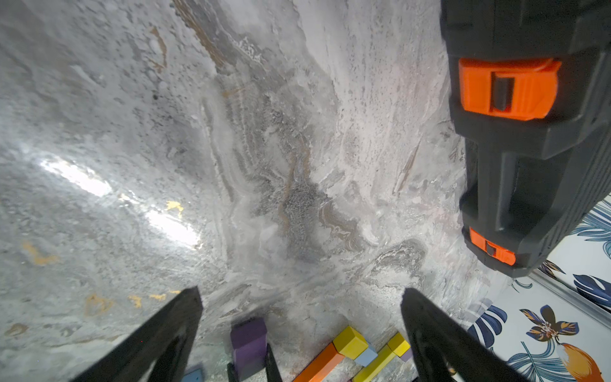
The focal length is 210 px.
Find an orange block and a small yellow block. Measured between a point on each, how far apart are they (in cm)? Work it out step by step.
Orange block: pixel (327, 360), depth ~ 27.9 cm
Small yellow block: pixel (351, 344), depth ~ 28.3 cm
Difference in the image plane ~ 3.5 cm
Depth difference = 28.3 - 27.9 = 0.4 cm
Total distance = sqrt(difference in the image plane**2 + depth difference**2) = sqrt(3.5**2 + 0.4**2) = 3.5 cm
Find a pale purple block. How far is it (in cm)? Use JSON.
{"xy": [249, 336], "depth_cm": 18.9}
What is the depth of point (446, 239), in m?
0.314
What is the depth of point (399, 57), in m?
0.147
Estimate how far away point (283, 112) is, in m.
0.129
